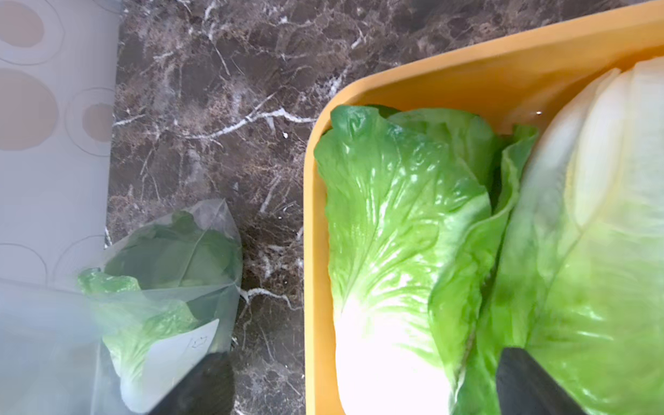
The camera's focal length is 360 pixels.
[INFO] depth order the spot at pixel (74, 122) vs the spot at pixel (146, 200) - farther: spot at pixel (74, 122)
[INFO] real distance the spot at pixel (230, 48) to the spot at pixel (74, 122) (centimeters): 35.0
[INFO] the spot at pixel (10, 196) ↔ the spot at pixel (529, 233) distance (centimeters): 65.8
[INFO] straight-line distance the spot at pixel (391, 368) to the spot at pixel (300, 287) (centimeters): 17.1
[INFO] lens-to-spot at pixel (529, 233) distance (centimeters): 15.5
